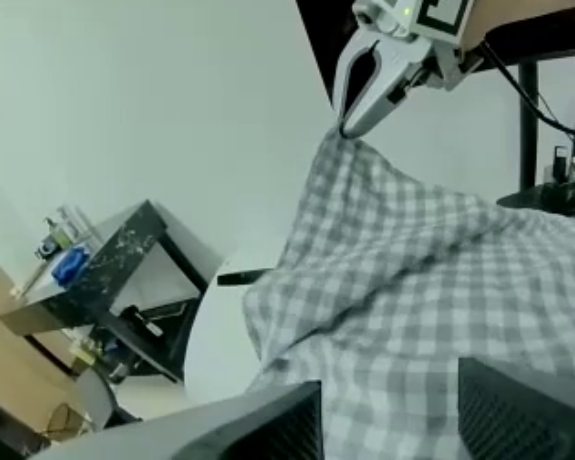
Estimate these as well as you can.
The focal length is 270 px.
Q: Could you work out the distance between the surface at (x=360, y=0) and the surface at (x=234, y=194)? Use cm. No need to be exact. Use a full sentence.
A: The estimated distance from the surface at (x=234, y=194) to the surface at (x=360, y=0) is 93 centimeters.
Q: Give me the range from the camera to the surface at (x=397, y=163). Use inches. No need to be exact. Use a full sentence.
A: In camera coordinates, the surface at (x=397, y=163) has a depth of 35 inches.
